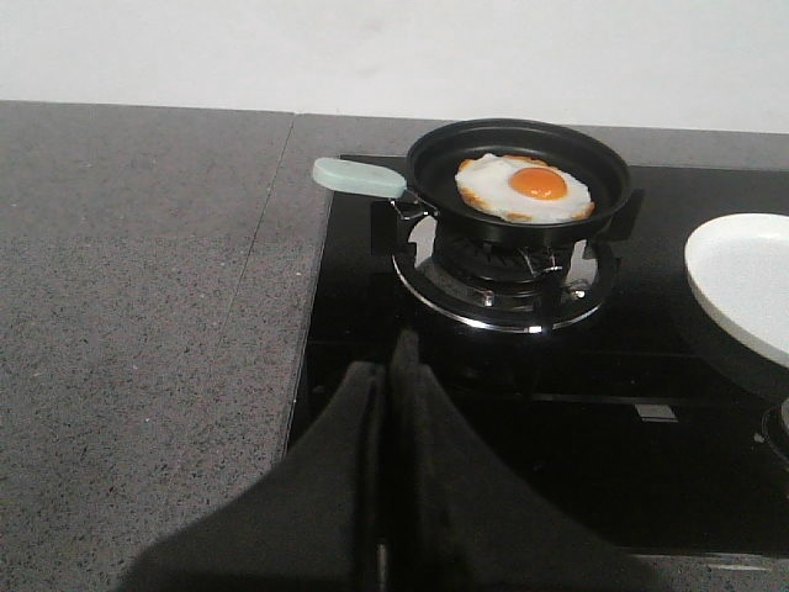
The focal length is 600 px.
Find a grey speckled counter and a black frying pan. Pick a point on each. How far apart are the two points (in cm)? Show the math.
Grey speckled counter: pixel (137, 308), depth ≈ 44.9 cm
Black frying pan: pixel (437, 163), depth ≈ 48.6 cm
Gap in the image plane ≈ 25.2 cm
Depth gap = 48.6 - 44.9 = 3.7 cm
Total distance = √(gap in the image plane² + depth gap²) = √(25.2² + 3.7²) = 25.5 cm
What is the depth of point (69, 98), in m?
0.713
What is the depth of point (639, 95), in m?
0.699
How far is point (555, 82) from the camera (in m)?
0.689
